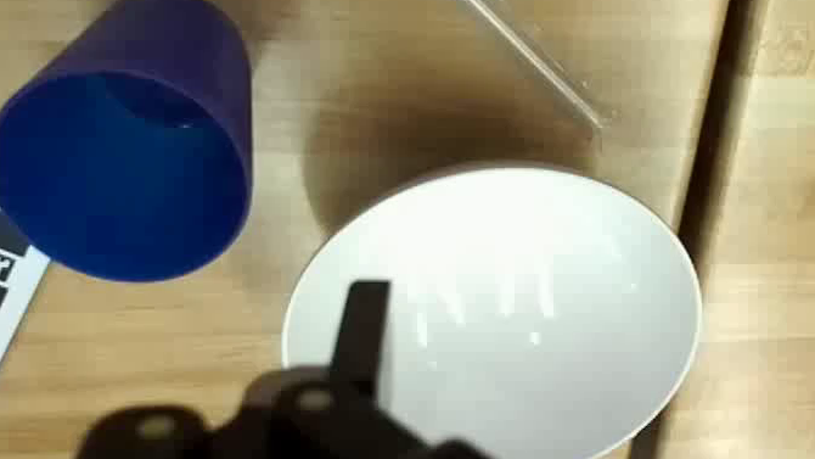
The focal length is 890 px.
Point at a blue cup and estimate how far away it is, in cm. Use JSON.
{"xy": [121, 135], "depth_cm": 35.5}
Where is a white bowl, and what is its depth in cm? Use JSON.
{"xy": [538, 272], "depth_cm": 41.8}
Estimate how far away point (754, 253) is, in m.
0.457
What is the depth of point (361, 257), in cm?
37.7
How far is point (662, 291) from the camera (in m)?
0.382
